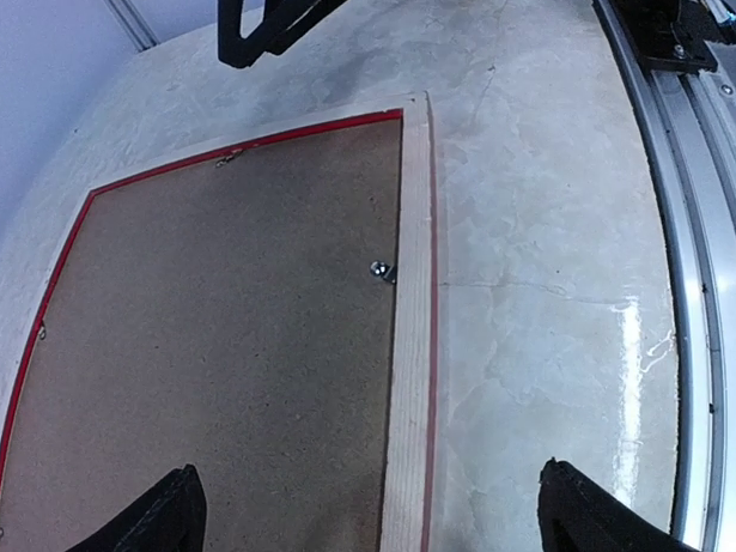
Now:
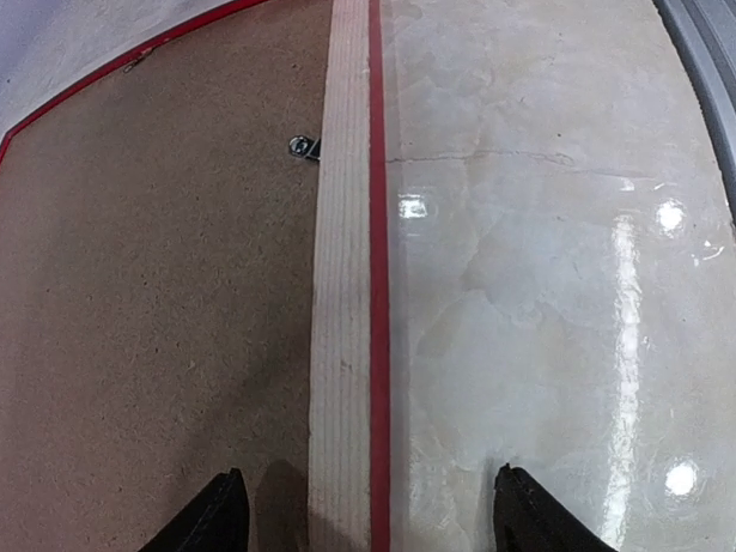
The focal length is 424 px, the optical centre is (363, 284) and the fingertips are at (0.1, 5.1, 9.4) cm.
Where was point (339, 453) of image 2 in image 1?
[406, 474]
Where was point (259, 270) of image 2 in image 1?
[350, 356]
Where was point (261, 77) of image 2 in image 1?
[345, 203]
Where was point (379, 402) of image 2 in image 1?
[431, 446]
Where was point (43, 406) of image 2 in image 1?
[153, 438]
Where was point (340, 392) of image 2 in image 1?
[408, 438]
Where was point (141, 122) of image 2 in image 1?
[240, 219]
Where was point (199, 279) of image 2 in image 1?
[303, 357]
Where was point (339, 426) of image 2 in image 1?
[406, 459]
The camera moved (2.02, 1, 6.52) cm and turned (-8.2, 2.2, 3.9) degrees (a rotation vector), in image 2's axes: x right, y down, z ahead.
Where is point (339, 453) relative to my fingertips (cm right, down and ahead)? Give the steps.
Same point in image 1: (406, 474)
Lens distortion: too large to triangulate
Estimated depth ≈ 9.5 cm
Right of the camera ≈ -0.6 cm
Down from the camera ≈ 4.0 cm
From the fingertips = (right, down, depth) - fingertips = (-0.6, 4.0, 9.5) - (0.1, 5.1, 9.4) = (-0.7, -1.1, 0.1) cm
Between the fingers? maybe
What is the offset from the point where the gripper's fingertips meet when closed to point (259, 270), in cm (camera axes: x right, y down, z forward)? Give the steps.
Same point in image 1: (350, 356)
Lens distortion: small
With the camera's turn undone = (350, 356) rotated by (8.2, -2.2, -3.9) degrees = (337, 296)
Shift in x = 337 - 259 = 78 px
Pixels from centre = 337 - 363 = -26 px
Depth = (focal length · move right - pixels from centre · move ahead) / shift = (424 · 2.02 - (-26) · 6.52) / 78 = (856.48 - (-169.52)) / 78 = 1026 / 78 = 13.2 cm
Right of the camera = (x - centre x) · depth / focal length = (259 - 363) · 13.2 / 424 = -3.2 cm
Down from the camera = (y - centre y) · depth / focal length = (270 - 284) · 13.2 / 424 = -0.4 cm
From the fingertips = (right, down, depth) - fingertips = (-3.2, -0.4, 13.2) - (0.1, 5.1, 9.4) = (-3.3, -5.5, 3.8) cm
Between the fingers? no
